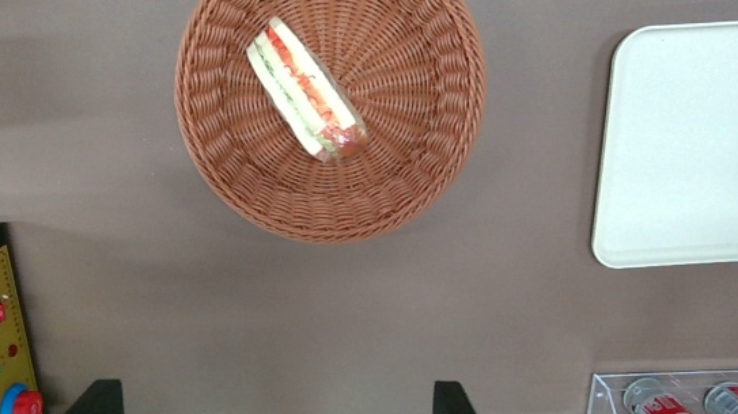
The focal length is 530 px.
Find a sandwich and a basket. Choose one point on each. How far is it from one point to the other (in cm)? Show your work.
Sandwich: at (305, 91), depth ≈ 45.4 cm
Basket: at (427, 159), depth ≈ 54.3 cm
Gap in the image plane ≈ 13.2 cm
Depth gap = 54.3 - 45.4 = 8.9 cm
Straight-line distance = √(gap in the image plane² + depth gap²) = √(13.2² + 8.9²) = 15.9 cm
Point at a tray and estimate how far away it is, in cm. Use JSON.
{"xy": [685, 145], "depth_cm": 57.4}
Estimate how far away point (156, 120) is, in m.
0.557
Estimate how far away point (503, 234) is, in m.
0.604
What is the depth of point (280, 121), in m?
0.545
